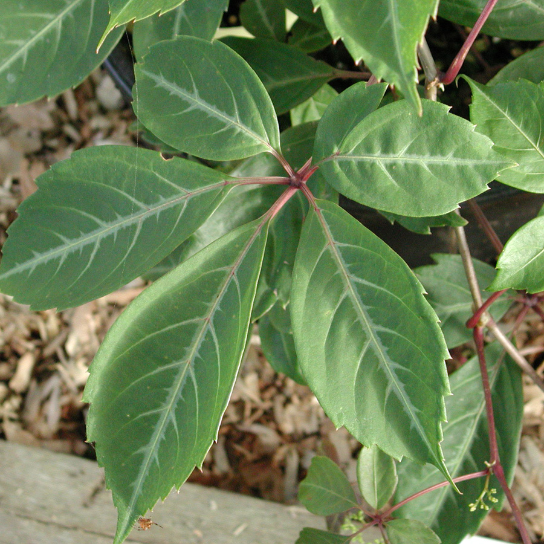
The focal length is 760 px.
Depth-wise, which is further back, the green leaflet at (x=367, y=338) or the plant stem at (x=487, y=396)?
plant stem

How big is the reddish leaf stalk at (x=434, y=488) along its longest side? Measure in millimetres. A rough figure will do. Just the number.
39

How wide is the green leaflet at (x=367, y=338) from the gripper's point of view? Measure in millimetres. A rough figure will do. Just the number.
40

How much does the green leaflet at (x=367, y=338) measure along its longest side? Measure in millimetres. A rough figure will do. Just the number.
85

